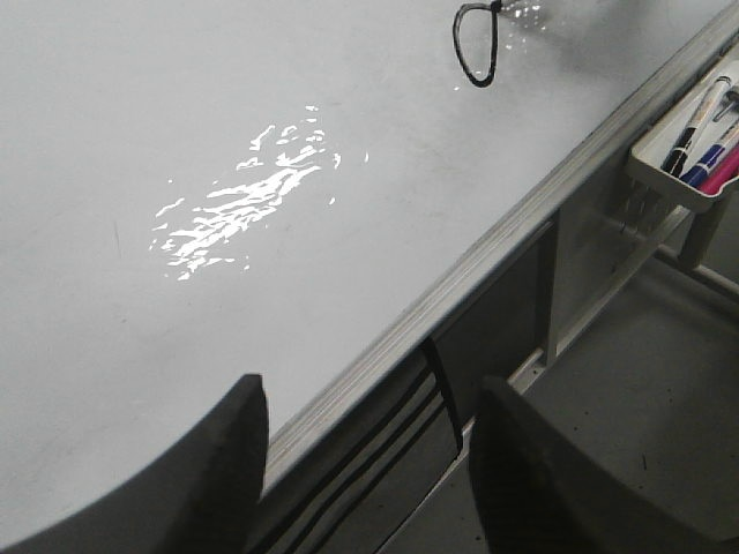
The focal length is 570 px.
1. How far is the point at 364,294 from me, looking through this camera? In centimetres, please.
31.1 cm
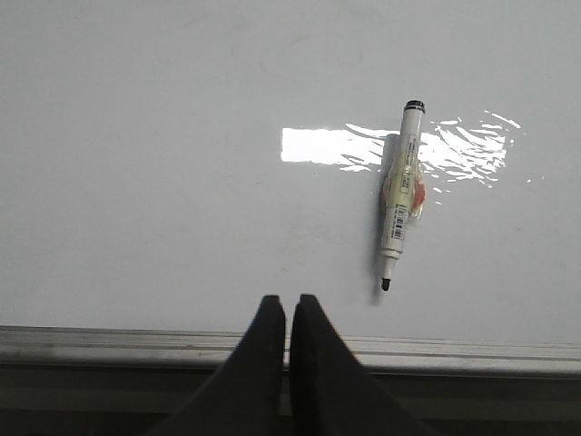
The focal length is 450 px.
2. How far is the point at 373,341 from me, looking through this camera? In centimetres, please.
28.9 cm
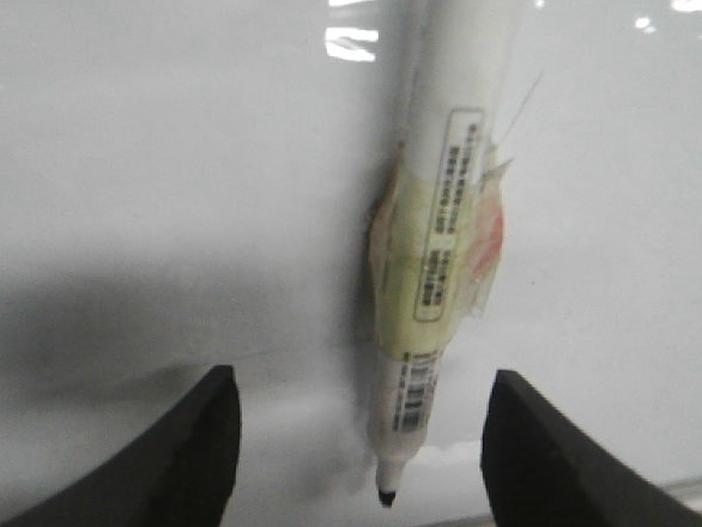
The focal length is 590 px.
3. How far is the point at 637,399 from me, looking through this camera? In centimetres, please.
17.0 cm
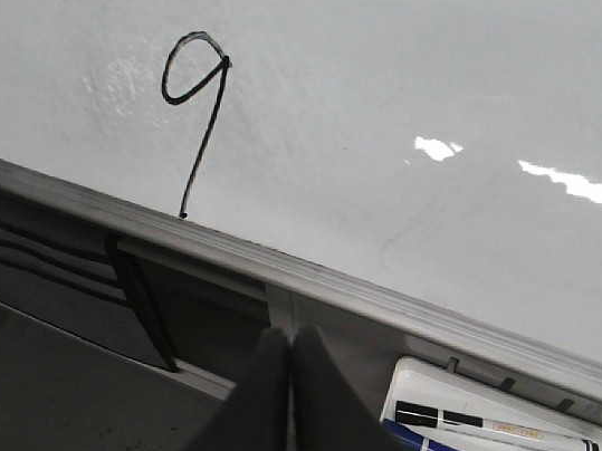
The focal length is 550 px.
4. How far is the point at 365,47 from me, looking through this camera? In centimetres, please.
28.2 cm
